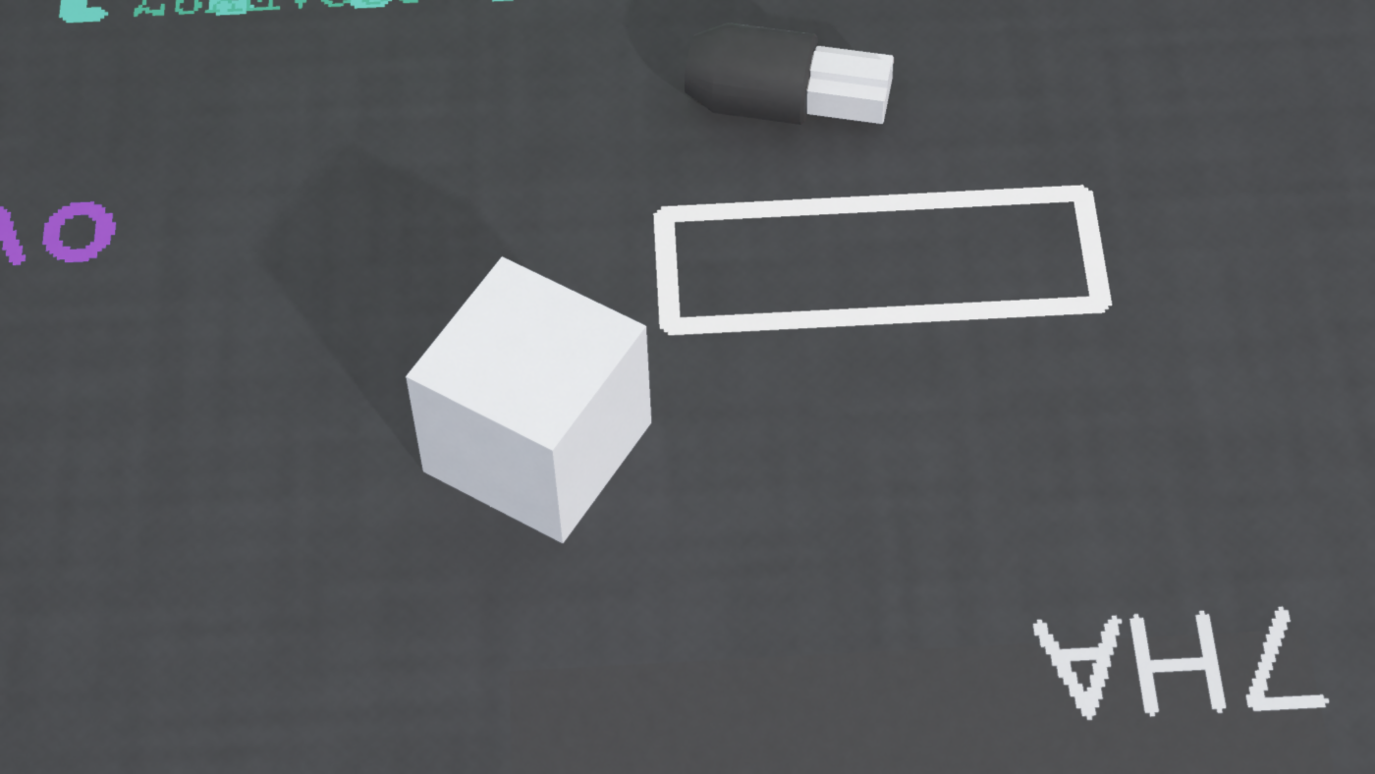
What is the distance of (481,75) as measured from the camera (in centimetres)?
53.9

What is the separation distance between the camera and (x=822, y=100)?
52.3cm

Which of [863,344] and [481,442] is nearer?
[481,442]

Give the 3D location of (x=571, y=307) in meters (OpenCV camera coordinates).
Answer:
(-0.020, -0.014, 0.470)

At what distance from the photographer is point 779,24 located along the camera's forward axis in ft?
1.789

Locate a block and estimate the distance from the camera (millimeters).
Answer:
(531, 398), 459 millimeters

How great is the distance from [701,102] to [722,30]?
0.014 meters

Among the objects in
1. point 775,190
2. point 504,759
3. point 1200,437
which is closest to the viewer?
point 504,759

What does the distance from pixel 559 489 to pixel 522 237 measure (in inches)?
2.74

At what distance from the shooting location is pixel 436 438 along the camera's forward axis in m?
0.474

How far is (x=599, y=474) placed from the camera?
479 millimetres

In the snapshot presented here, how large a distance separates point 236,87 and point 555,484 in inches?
4.96

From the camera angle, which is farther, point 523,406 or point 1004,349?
point 1004,349

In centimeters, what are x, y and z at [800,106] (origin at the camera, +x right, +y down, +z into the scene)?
(2.2, -5.3, 52.1)

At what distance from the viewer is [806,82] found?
52.0 centimetres

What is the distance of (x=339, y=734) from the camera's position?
18.00 inches

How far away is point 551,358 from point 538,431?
1.5 cm

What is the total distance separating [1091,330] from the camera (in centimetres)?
50.1
